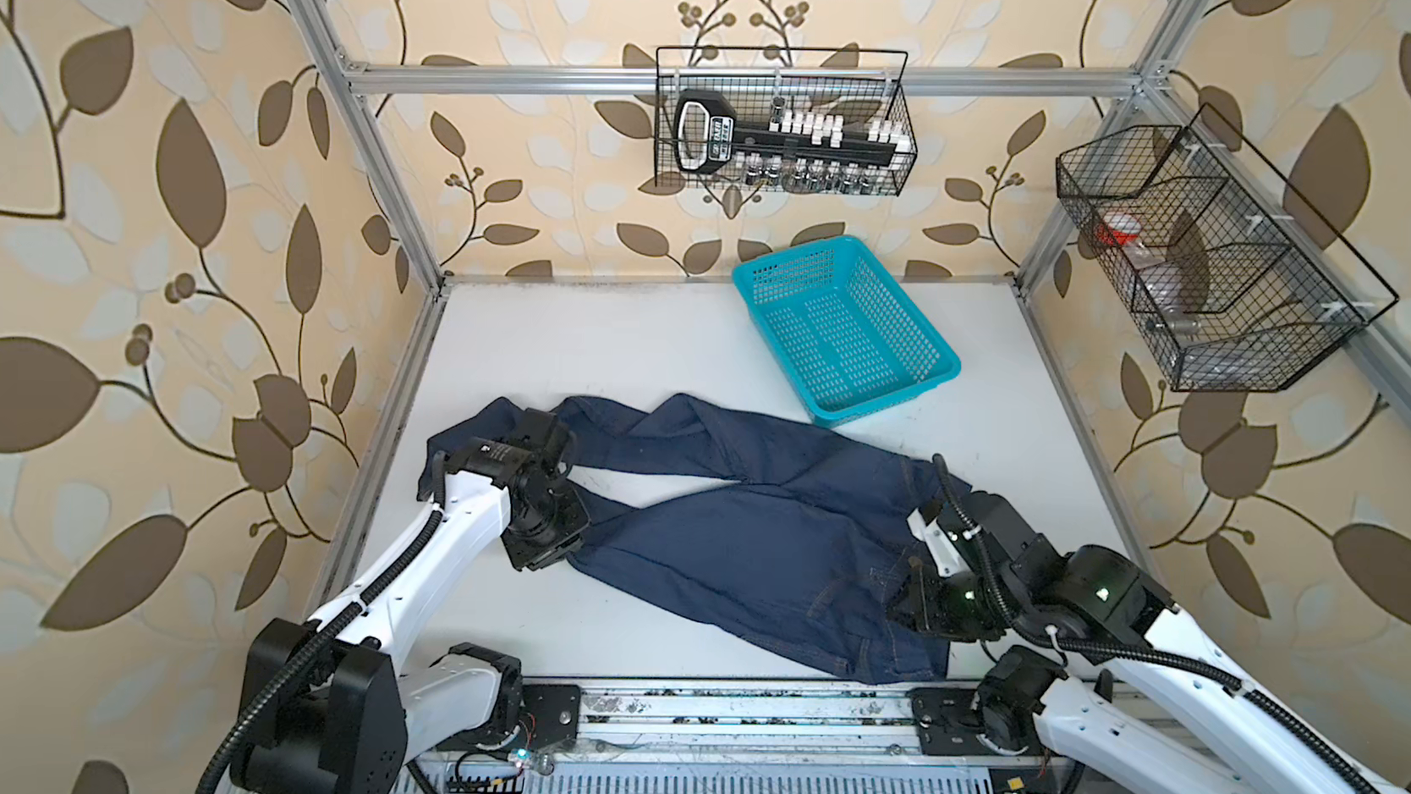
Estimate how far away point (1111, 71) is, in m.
0.930
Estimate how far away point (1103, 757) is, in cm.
58.3
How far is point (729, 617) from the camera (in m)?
0.821
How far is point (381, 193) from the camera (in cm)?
108.0
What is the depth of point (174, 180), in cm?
64.4
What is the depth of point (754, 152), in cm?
87.6
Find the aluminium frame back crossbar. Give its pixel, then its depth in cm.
(359, 83), 93.1 cm
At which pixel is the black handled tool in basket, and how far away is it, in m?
(705, 123), 0.840 m
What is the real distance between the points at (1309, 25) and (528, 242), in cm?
113.6
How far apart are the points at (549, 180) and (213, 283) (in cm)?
52.6
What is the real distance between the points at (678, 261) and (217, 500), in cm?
81.4
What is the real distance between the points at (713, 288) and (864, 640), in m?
0.684
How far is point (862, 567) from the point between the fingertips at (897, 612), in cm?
7.2
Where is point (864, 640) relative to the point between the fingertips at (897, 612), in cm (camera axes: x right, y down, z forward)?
-2.4, 5.8, 5.2
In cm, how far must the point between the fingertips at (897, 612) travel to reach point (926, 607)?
11.0
